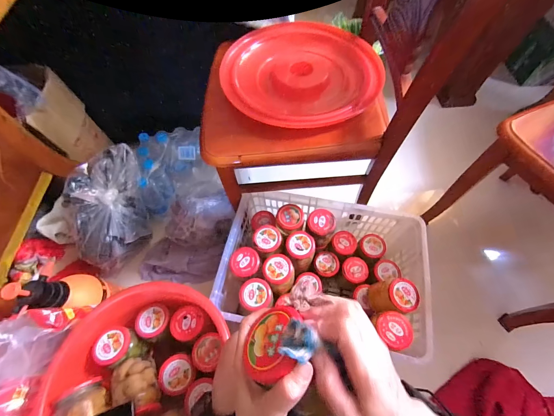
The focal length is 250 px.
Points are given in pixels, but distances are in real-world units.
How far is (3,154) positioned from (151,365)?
653 mm

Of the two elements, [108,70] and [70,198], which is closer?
[70,198]

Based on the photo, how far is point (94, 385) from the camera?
488 millimetres

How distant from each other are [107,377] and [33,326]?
17.7cm

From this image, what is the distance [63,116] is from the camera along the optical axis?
0.80 m

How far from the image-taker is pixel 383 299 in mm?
600

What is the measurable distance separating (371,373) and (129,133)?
113.3 cm

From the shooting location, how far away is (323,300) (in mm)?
264

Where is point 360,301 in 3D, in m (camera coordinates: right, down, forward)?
(0.225, 0.250, 0.682)

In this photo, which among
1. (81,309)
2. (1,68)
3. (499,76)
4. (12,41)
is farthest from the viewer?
(499,76)

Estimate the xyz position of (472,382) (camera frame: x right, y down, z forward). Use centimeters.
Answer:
(50.2, 44.7, 65.2)

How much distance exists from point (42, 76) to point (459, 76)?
1525mm

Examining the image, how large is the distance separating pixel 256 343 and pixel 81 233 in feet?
2.16

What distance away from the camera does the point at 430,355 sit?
489 mm

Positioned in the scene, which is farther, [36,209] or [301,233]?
[36,209]

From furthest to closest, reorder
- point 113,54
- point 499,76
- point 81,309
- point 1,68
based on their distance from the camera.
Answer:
point 499,76 > point 113,54 > point 1,68 > point 81,309

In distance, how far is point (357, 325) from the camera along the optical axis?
0.23 meters

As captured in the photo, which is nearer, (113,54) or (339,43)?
(339,43)

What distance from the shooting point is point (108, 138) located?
3.284ft

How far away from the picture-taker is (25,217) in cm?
69.3

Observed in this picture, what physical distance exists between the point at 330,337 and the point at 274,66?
61.8cm

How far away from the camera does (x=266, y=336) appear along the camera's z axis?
0.25 meters

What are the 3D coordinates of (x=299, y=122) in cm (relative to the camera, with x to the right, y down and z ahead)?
(4.8, -18.1, 53.6)
